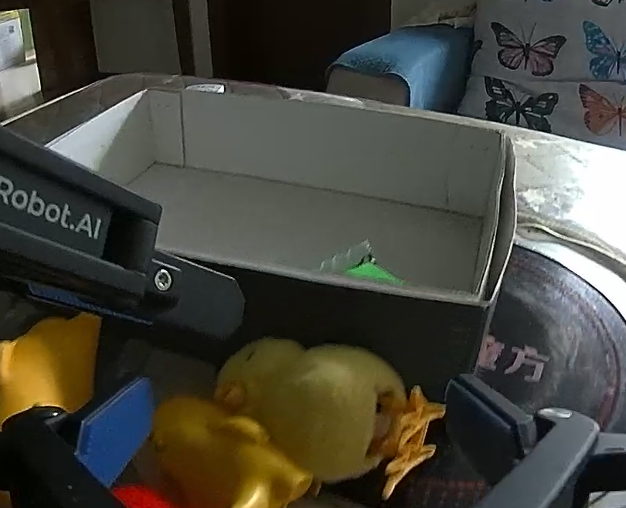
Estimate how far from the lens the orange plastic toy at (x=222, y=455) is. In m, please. 0.192 m
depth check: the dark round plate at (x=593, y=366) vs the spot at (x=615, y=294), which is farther The spot at (x=615, y=294)
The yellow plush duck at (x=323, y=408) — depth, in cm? 20.0 cm
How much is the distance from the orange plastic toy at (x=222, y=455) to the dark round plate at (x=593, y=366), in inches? 7.8 in
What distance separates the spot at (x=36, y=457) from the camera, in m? 0.075 m
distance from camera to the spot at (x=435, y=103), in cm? 141.5 cm
